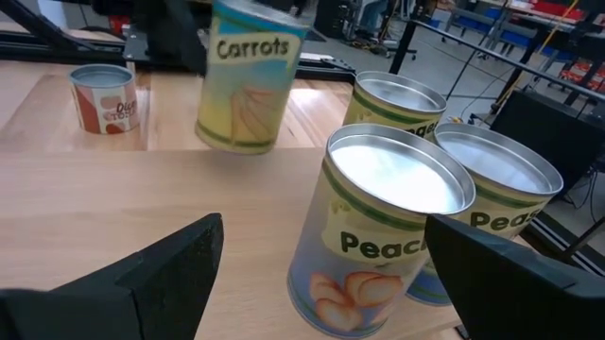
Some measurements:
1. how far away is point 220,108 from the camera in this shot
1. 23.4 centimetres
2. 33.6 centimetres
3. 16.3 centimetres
1
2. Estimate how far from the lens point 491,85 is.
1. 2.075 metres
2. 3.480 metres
2
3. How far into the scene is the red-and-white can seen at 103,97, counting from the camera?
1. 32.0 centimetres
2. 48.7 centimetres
1
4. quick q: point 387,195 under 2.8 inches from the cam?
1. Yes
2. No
2
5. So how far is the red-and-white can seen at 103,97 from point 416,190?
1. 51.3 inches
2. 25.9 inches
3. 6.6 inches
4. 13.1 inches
4
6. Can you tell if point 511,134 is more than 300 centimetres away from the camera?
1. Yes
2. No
2
